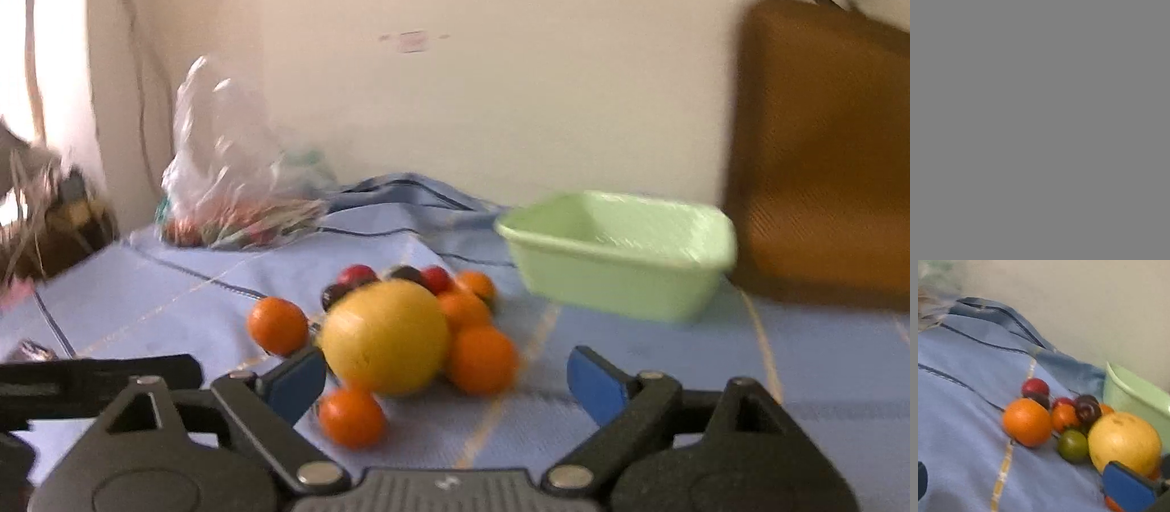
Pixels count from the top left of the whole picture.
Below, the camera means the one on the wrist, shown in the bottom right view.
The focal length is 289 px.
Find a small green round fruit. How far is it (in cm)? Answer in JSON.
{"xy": [1072, 445], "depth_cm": 23.3}
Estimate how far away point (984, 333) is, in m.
0.43
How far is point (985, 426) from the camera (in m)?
0.23
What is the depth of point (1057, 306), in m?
0.48
